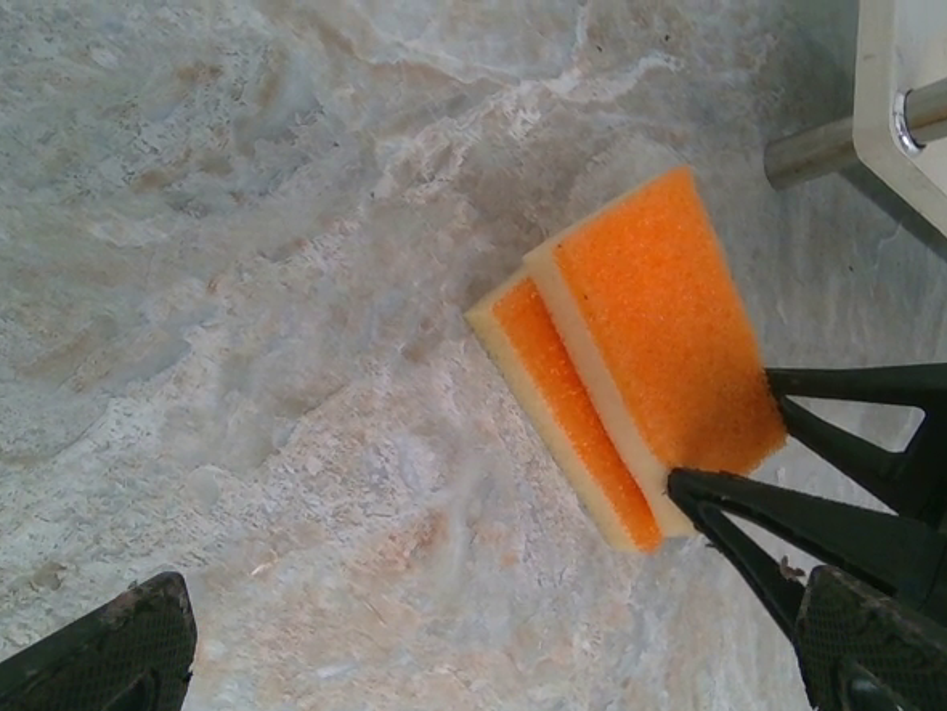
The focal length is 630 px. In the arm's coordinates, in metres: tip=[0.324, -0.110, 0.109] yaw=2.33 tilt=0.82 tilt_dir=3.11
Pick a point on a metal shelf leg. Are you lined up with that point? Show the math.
Metal shelf leg: pixel (825, 145)
Going straight down, the gripper lands at: (274, 525)
Error right in the picture ≈ 0.255 m
Error up in the picture ≈ 0.165 m
Picture right, in the arm's axes = (cos(yaw), sin(yaw)) = (cos(2.33), sin(2.33)) = (-0.688, 0.725)
Picture up, in the arm's axes = (-sin(yaw), cos(yaw)) = (-0.725, -0.688)
Move = error right · picture right + error up · picture up = 0.255 · (-0.688, 0.725) + 0.165 · (-0.725, -0.688) = (-0.295, 0.071) m
New position = tip + move = (0.324, -0.110) + (-0.295, 0.071) = (0.029, -0.039) m
Distance to move = √((-0.295)² + 0.071²) = 0.303 m
Lined up (within 0.02 m)? 0.303 ≥ 0.02, so no
